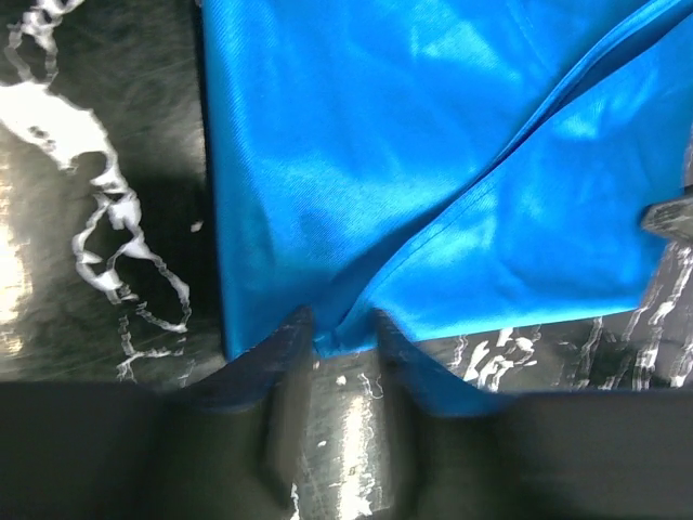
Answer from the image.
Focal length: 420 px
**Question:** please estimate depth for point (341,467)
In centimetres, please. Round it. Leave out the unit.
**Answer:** 19

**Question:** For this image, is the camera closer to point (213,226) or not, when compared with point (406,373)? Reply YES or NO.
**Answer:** NO

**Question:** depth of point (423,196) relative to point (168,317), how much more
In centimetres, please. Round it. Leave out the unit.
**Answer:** 3

